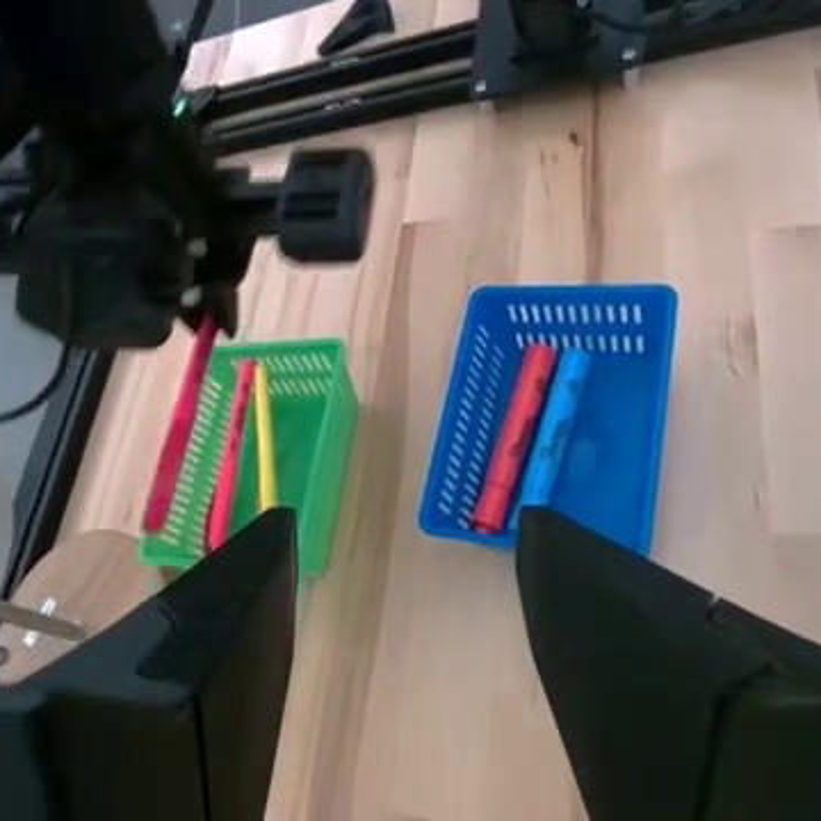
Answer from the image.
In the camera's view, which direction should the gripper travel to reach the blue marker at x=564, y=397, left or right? right
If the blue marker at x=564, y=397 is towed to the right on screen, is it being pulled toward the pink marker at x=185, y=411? no
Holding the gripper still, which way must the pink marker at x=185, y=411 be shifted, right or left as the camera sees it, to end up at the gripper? right
